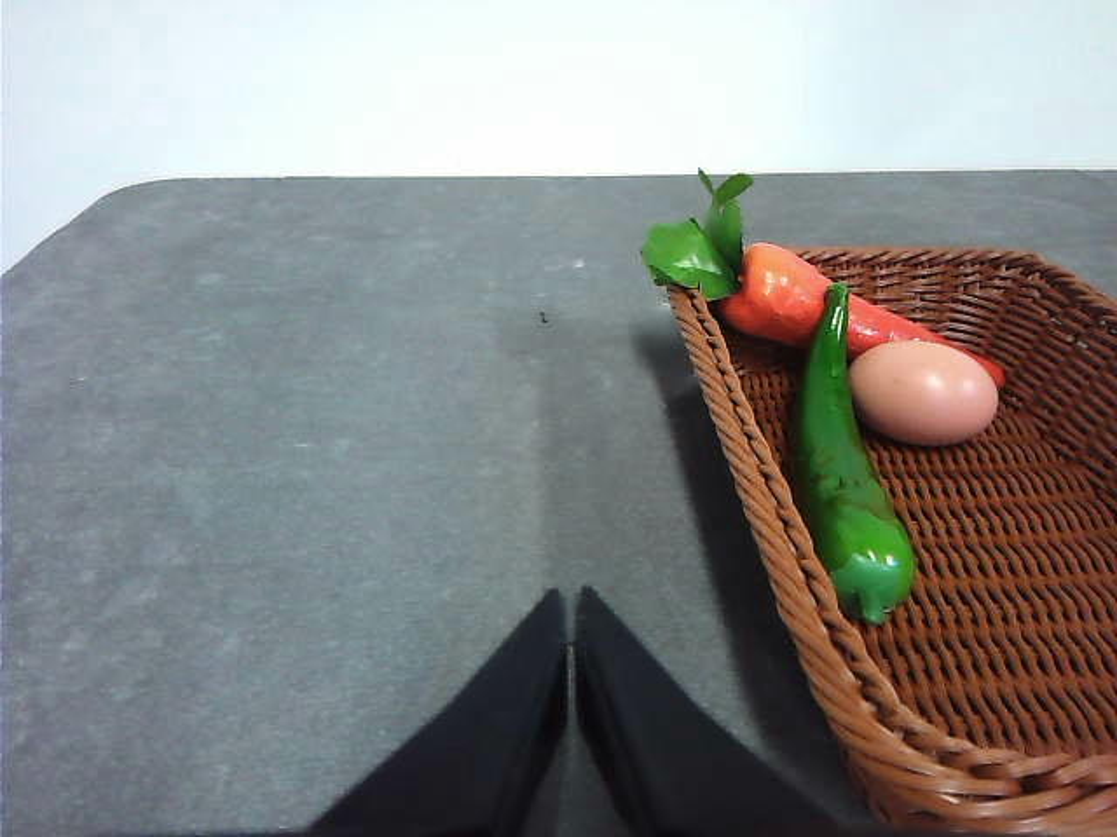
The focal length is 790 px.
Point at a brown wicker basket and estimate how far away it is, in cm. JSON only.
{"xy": [978, 698], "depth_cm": 24.1}
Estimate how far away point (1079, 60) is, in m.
0.701
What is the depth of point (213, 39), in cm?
63.1
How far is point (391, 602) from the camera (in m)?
0.284
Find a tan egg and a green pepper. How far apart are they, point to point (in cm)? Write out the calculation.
Tan egg: at (920, 391), depth ~ 32.7 cm
Green pepper: at (847, 480), depth ~ 28.0 cm
Offset across the image ~ 5.7 cm
Depth offset = 32.7 - 28.0 = 4.7 cm
Distance = sqrt(offset across the image**2 + depth offset**2) = sqrt(5.7**2 + 4.7**2) = 7.4 cm
